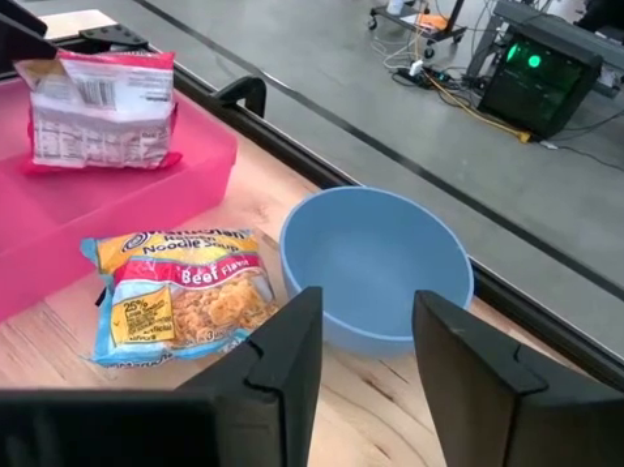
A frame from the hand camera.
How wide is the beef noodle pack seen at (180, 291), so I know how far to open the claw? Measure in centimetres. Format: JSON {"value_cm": 11.3}
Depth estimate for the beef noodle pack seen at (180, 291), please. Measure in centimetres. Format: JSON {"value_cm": 28.7}
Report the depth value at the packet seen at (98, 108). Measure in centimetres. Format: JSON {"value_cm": 36.1}
